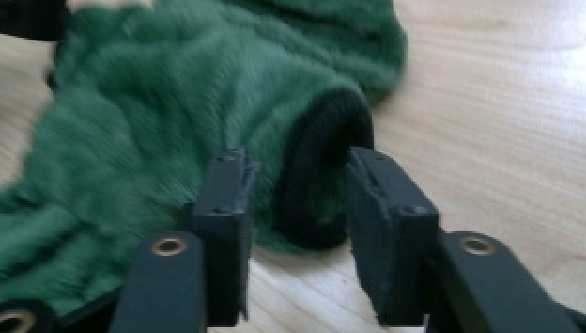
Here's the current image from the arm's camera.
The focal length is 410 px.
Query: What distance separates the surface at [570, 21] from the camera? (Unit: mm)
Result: 180 millimetres.
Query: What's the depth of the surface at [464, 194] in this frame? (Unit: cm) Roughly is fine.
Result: 15 centimetres or so.
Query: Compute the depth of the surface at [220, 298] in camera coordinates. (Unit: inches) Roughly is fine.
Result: 3 inches or so.
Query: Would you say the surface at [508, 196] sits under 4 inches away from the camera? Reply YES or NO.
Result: NO
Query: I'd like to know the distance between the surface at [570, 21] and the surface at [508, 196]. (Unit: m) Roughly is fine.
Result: Just about 0.09 metres.
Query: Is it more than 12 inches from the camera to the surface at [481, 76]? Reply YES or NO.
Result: NO
